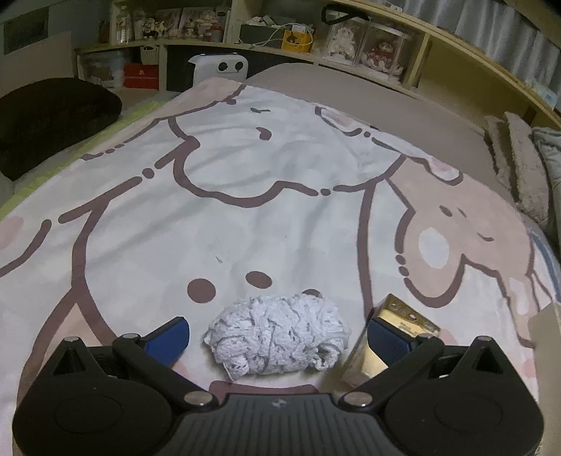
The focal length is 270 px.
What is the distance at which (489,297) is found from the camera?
239mm

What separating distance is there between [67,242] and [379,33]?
1.10m

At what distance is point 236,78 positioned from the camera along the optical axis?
2.881 feet

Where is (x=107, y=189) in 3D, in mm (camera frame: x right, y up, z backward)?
(-165, 41, -220)

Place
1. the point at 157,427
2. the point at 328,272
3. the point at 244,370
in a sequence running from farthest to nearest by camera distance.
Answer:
the point at 328,272, the point at 244,370, the point at 157,427

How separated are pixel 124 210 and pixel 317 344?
0.19 meters

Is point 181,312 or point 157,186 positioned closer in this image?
point 181,312

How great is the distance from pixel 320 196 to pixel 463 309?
19.5 cm

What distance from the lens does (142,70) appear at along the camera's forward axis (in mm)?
1044

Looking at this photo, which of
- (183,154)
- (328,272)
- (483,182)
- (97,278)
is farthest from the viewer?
(483,182)

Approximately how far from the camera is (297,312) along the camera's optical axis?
0.14 meters

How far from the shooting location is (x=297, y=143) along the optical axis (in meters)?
0.36

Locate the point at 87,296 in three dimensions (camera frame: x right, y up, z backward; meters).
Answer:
(-0.129, -0.042, -0.143)

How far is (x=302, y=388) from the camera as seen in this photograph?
0.14 metres

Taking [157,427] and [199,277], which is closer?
[157,427]

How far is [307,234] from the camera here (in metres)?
0.24

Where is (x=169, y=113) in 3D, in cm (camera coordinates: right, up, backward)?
(-16.3, 17.4, -35.6)

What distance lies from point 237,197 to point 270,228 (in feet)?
0.15

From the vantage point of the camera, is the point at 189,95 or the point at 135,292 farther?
the point at 189,95

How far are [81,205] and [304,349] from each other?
22.2 cm

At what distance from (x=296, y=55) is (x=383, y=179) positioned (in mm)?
772

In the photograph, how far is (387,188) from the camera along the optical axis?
1.083 ft

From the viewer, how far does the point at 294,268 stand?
214 mm
